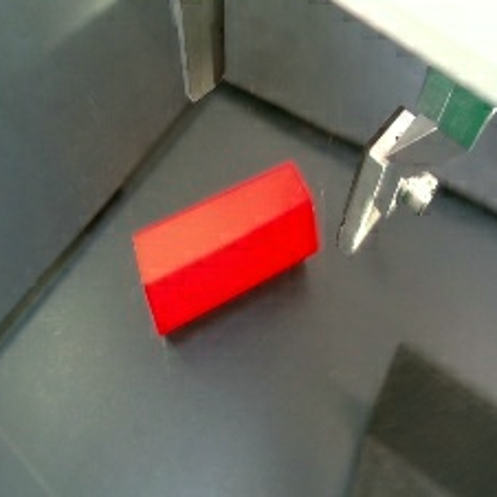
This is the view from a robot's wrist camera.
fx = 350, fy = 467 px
(1) What is the longest measurement of the prism, in centimetres? Digits only.
Solution: 10.1
(2) What is the distance between the camera and the prism, in centimetres? Digits only.
Solution: 18.8
